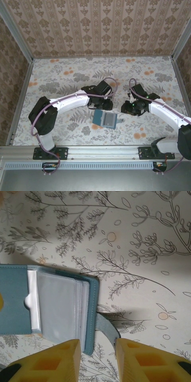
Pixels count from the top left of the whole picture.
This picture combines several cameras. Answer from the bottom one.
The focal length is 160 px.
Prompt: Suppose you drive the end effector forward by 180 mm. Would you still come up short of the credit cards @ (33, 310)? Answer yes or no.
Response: no

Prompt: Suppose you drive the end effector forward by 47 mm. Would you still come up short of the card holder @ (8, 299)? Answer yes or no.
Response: yes

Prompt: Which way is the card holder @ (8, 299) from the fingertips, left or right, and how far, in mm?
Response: left 118 mm

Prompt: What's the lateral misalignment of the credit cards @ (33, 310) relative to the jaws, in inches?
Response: left 3.4 in

